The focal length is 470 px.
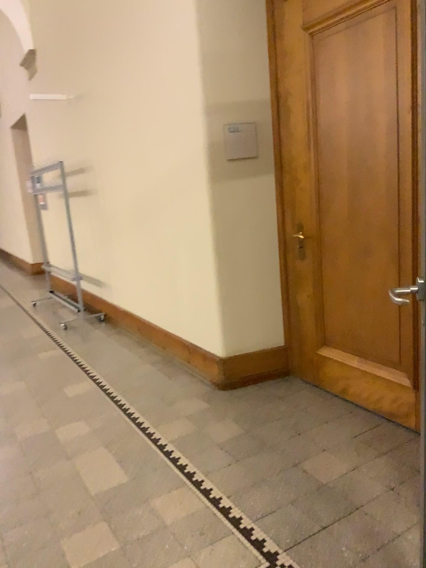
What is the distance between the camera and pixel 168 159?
3355mm

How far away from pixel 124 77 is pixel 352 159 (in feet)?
6.96

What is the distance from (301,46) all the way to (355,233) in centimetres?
111

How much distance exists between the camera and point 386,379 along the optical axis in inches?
101

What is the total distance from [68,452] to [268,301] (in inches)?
61.6

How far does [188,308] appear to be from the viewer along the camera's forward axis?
345cm

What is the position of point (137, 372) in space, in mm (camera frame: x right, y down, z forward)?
(-584, 746, 3707)

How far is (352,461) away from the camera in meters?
2.29

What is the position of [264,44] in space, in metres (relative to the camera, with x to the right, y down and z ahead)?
(0.33, -1.46, 2.96)

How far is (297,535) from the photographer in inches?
73.1

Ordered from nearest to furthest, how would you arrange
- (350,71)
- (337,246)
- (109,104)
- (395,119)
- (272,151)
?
1. (395,119)
2. (350,71)
3. (337,246)
4. (272,151)
5. (109,104)

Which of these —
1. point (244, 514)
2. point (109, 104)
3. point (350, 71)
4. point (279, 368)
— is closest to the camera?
point (244, 514)

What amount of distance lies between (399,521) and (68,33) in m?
4.88

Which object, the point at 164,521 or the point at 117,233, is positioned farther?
the point at 117,233

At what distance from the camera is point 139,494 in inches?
86.3

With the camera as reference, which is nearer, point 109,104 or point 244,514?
point 244,514

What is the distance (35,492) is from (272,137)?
8.06 feet

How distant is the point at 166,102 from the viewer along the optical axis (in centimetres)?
325

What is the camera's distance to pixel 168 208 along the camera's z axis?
3.47m

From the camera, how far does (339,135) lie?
258 centimetres

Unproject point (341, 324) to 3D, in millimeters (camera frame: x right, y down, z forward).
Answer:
(772, 275, 2812)

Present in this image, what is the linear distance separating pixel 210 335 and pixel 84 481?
1.25 m

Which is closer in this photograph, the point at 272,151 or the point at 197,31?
the point at 197,31
